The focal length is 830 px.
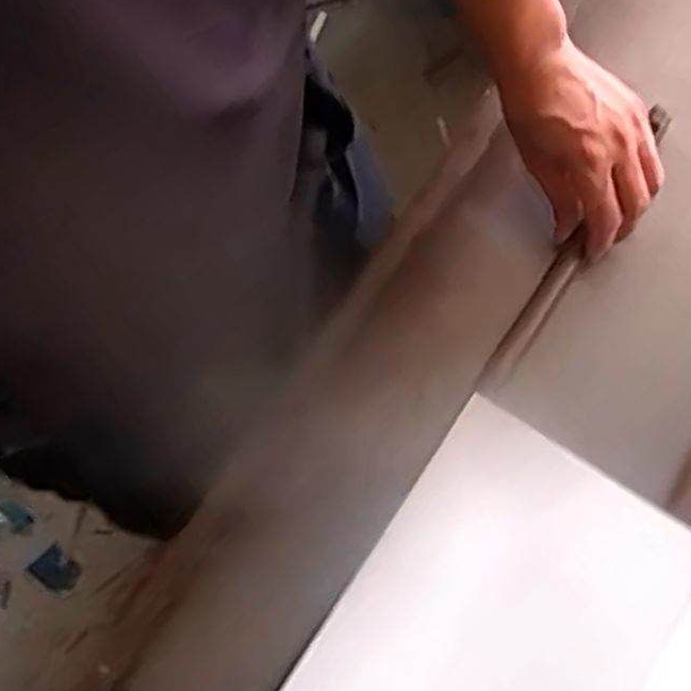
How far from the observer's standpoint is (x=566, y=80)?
0.522m

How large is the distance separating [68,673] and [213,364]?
20.9 centimetres

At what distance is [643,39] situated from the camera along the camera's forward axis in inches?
24.29

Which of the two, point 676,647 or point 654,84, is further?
point 654,84

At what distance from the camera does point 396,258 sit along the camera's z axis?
2.055 ft

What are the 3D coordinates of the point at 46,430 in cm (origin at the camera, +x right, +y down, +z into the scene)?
(-20.3, 5.4, 63.4)

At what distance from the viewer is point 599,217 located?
1.761ft

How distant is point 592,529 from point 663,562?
0.048 m

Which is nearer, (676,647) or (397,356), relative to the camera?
(676,647)

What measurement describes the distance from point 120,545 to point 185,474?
60 millimetres

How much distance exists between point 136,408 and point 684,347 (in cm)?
39.5

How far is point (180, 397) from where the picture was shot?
64.1 cm

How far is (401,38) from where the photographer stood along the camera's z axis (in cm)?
153.0

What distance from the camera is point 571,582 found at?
0.565 m

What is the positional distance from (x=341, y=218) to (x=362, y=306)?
80 millimetres

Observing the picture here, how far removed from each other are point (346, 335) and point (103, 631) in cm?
24.6

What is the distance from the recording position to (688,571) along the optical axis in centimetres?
52.1

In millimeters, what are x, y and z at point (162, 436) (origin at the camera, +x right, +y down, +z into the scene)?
(-126, 60, 639)

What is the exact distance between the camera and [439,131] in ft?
5.009

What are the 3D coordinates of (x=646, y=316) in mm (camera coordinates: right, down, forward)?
(222, -21, 590)
